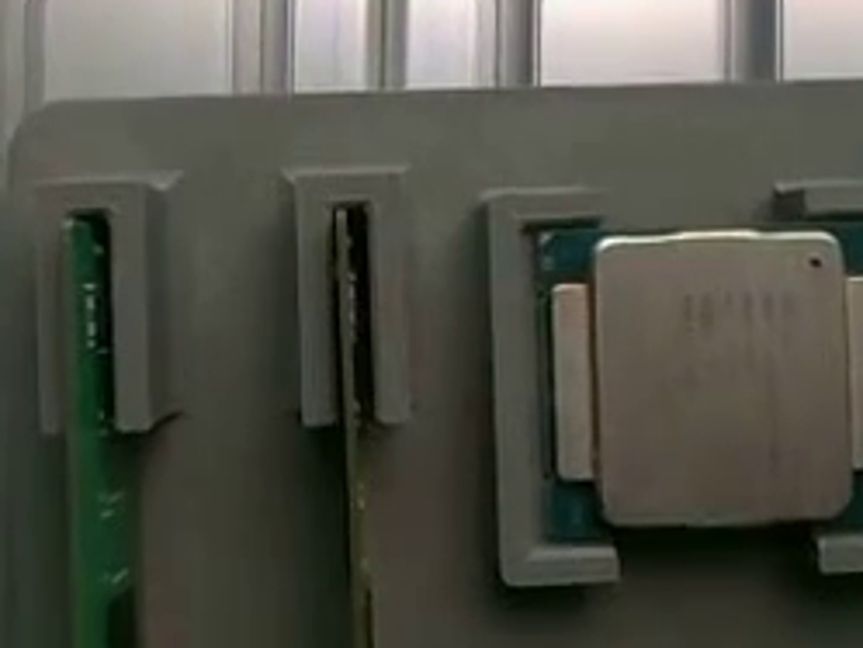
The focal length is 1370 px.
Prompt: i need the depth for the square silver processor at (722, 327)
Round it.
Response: 0.20 m

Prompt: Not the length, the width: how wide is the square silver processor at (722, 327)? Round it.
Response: 0.04 m

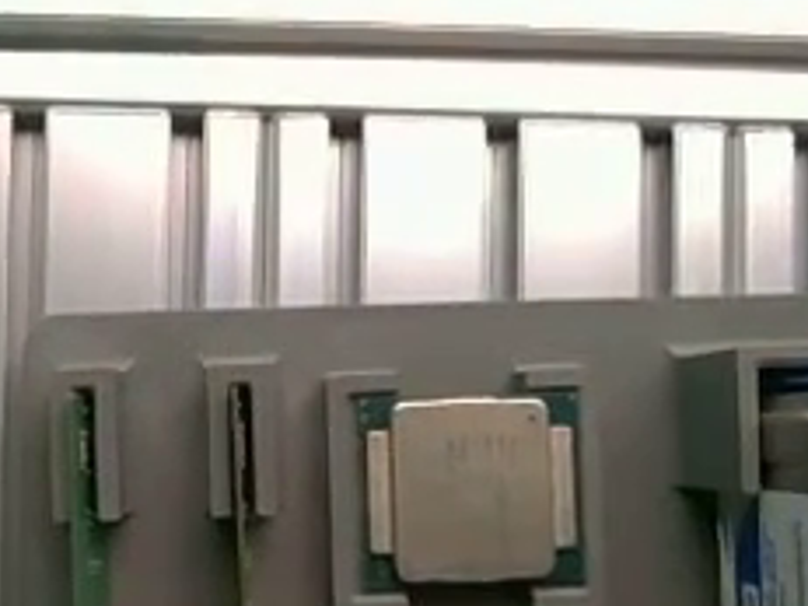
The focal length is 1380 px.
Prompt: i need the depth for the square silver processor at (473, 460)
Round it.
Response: 0.32 m

